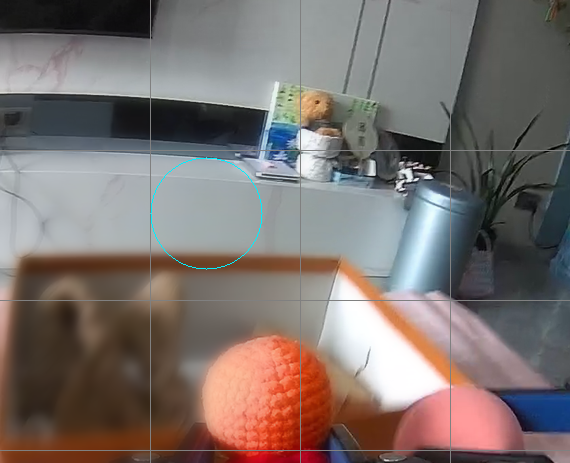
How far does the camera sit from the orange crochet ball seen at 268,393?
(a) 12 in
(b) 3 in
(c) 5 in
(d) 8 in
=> c
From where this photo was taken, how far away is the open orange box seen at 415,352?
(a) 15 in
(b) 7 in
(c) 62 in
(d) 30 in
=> a
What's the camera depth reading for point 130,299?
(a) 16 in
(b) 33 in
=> a
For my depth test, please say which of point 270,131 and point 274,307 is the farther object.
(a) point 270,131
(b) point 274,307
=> a
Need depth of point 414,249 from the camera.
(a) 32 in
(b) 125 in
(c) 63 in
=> c
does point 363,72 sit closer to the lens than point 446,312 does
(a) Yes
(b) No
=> b
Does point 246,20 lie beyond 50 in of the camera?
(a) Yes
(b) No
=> a
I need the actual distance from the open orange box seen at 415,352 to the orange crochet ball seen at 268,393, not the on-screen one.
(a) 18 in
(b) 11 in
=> b
